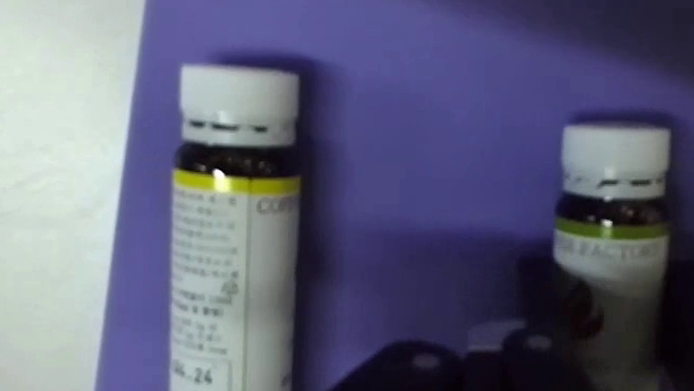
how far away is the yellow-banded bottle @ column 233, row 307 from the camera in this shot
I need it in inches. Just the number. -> 6.0
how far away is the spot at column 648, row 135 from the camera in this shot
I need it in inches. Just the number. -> 6.0
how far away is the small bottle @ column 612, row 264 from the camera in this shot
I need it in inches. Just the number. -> 5.9
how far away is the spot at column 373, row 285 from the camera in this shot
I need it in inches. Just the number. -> 6.9
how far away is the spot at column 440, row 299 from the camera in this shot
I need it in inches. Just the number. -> 6.9
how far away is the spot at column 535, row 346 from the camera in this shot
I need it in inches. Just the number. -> 4.8
